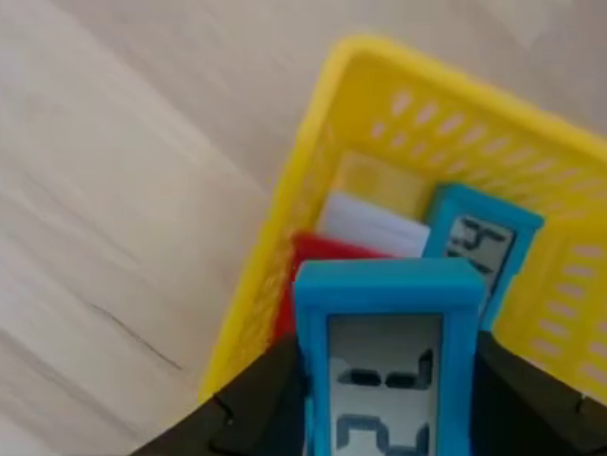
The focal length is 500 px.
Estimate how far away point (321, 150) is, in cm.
12.5
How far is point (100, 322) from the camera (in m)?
0.17
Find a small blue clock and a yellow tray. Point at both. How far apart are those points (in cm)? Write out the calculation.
Small blue clock: pixel (485, 230), depth ≈ 16.5 cm
Yellow tray: pixel (410, 127), depth ≈ 13.8 cm
Difference in the image plane ≈ 3.9 cm
Depth difference = 16.5 − 13.8 = 2.7 cm
Straight-line distance = √(difference in the image plane² + depth difference²) = √(3.9² + 2.7²) = 4.7 cm
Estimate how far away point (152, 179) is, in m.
0.16
